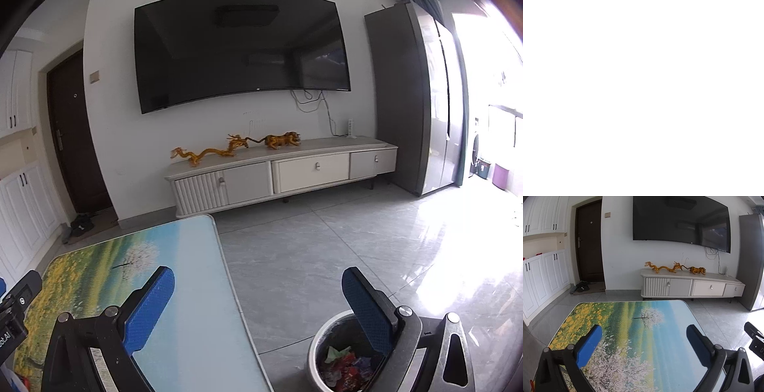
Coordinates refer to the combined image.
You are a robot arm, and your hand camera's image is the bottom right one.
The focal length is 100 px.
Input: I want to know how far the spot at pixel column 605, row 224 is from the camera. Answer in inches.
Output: 44.7
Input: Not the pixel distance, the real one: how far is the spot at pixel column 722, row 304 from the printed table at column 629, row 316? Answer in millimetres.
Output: 1586
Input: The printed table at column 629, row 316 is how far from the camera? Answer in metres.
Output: 0.410
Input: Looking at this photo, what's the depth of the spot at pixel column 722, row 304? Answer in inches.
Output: 49.8
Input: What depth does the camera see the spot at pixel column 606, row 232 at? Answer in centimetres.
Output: 119.5
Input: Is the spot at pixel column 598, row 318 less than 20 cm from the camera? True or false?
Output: False
